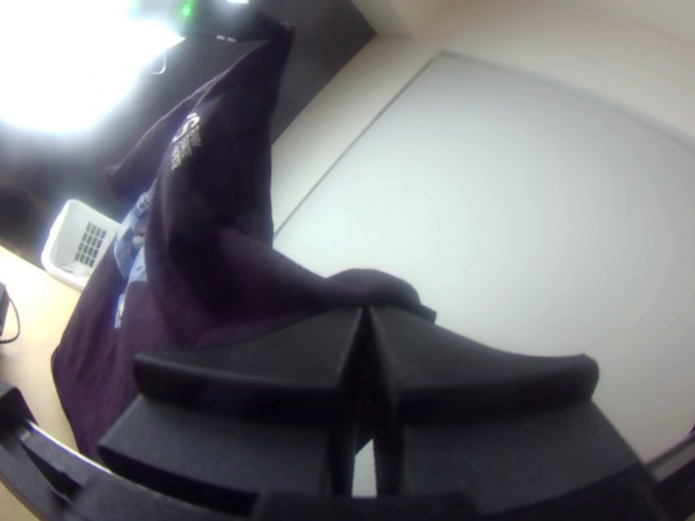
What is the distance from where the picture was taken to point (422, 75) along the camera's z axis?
1115 millimetres

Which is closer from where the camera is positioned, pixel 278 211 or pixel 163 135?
pixel 163 135

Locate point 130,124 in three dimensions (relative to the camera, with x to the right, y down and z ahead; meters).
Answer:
(-1.078, -0.619, 1.267)

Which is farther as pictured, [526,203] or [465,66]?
[465,66]

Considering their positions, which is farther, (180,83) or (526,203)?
(180,83)

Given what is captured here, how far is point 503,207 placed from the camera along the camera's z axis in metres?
0.715

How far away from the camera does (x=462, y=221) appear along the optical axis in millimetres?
773

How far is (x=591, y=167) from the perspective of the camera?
23.43 inches

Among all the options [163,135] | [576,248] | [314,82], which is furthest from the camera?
[314,82]

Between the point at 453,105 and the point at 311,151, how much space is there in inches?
24.49

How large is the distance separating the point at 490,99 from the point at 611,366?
0.816 m

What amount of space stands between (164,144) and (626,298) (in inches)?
29.46

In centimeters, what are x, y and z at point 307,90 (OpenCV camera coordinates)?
(-21.9, -87.4, 154.7)

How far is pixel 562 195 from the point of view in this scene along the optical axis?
0.626 metres

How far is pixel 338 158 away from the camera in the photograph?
1.187m

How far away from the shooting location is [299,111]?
5.208 ft

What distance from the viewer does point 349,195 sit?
1065 millimetres

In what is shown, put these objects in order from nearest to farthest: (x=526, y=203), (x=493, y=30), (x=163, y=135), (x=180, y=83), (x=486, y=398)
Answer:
(x=486, y=398)
(x=163, y=135)
(x=526, y=203)
(x=493, y=30)
(x=180, y=83)

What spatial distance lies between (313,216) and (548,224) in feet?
2.487

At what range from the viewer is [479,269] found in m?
0.701

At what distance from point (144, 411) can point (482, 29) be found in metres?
1.443

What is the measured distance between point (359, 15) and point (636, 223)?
5.466 feet

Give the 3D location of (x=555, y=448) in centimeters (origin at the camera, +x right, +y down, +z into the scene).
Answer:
(2.6, 2.6, 3.2)
